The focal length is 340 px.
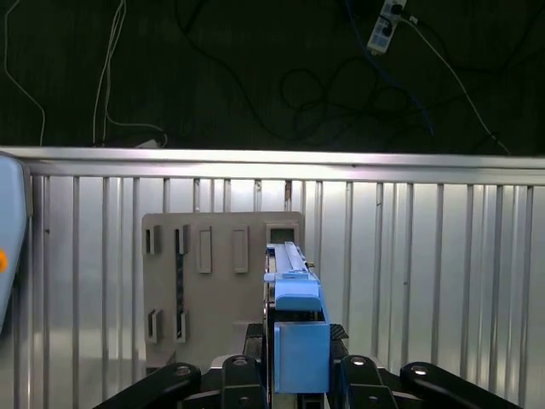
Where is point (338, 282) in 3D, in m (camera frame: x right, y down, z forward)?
(0.089, 0.096, 0.444)

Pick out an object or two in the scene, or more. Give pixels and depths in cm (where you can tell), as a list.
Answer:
- grey fixture plate (205, 282): 43.1 cm
- disk (291, 276)

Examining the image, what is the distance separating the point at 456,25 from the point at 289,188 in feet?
4.083

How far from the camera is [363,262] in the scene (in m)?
0.443

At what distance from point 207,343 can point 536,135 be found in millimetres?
1439

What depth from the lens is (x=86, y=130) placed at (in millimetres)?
1280

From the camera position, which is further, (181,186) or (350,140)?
(350,140)

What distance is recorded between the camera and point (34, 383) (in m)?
0.449

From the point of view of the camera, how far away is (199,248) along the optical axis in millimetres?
424

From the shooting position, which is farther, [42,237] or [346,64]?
[346,64]

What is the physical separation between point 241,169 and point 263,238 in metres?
0.094

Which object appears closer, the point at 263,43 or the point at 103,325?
the point at 103,325

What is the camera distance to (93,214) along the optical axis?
1.454ft

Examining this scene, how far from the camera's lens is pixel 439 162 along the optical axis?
0.433 m

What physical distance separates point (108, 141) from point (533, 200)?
51.33 inches

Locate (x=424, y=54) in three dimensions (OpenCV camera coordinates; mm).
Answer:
(576, -581, 1256)

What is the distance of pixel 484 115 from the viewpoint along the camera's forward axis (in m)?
1.262

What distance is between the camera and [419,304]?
444mm
